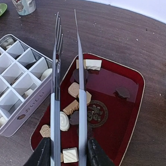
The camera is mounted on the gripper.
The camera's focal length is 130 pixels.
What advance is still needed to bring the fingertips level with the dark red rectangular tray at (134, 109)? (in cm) 12cm
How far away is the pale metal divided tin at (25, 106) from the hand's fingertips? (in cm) 14cm
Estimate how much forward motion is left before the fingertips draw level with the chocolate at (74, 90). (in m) 0.16m
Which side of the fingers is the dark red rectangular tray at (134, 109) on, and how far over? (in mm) 136mm right
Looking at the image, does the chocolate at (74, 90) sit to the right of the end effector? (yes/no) Yes
